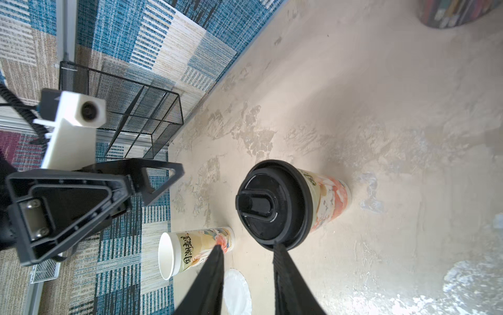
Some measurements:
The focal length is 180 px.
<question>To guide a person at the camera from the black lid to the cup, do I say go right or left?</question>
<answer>left</answer>
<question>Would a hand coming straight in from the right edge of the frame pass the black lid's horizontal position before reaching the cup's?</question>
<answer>yes</answer>
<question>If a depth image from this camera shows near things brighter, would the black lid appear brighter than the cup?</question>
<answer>yes</answer>
